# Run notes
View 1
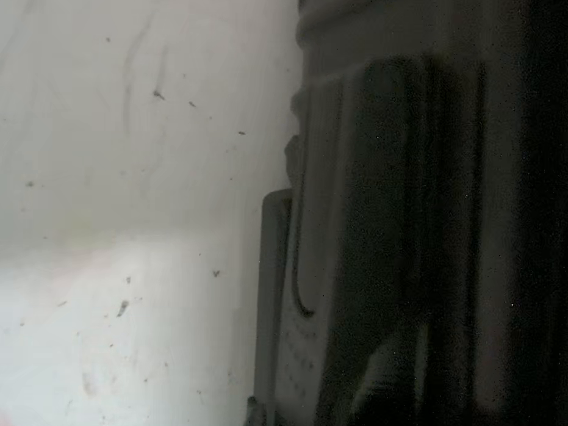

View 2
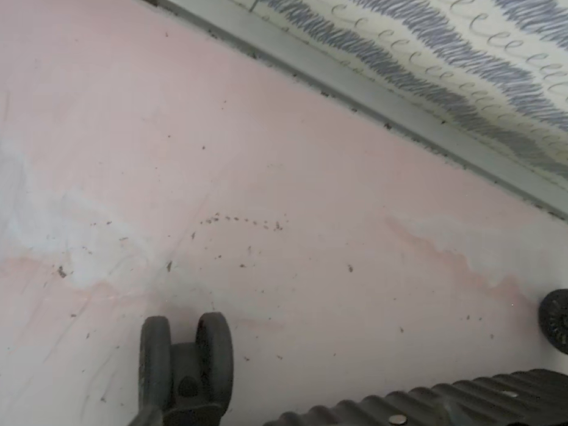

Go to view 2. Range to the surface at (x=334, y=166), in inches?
11.7
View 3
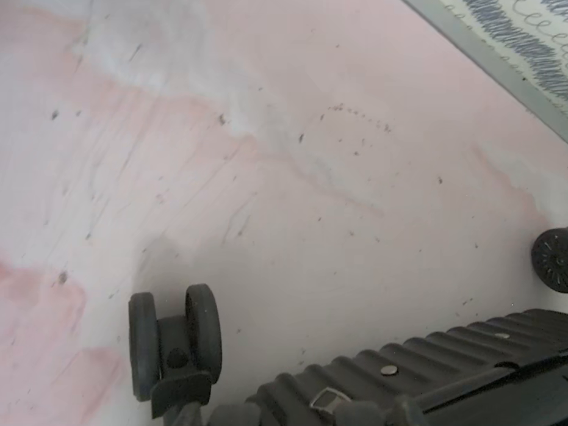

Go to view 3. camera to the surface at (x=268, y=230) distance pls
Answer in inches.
10.8
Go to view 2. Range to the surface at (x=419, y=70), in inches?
11.5
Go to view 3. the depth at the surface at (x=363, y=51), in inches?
11.9
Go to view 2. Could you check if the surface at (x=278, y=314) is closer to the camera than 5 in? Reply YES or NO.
NO.
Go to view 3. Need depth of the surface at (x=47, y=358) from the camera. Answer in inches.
9.1
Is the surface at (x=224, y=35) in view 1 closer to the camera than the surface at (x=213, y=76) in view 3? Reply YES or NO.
YES.
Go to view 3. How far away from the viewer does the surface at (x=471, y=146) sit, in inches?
13.3
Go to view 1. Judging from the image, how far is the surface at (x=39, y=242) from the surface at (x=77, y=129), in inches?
1.2
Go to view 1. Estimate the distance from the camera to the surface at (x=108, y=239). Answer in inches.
4.9
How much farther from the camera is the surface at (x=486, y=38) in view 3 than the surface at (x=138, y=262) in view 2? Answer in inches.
4.1
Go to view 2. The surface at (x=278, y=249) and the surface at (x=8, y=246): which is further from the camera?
surface at (x=278, y=249)
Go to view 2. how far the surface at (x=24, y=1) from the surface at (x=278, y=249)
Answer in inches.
7.8
